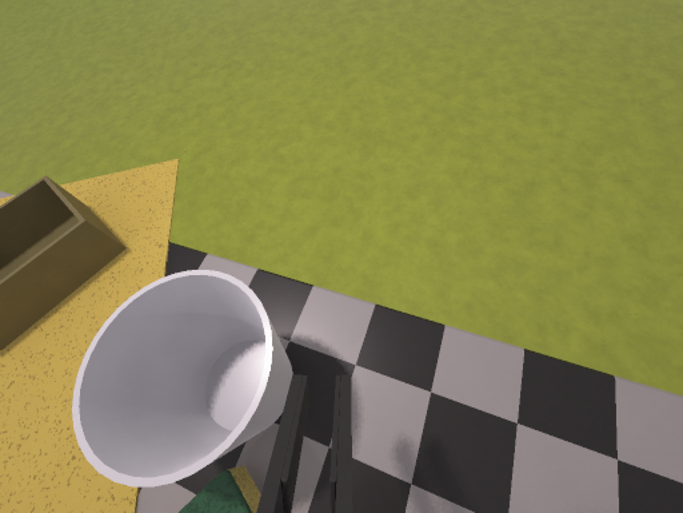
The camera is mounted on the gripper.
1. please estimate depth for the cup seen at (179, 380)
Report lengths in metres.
0.191 m
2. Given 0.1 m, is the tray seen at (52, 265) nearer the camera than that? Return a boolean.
False
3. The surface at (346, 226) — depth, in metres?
1.149 m
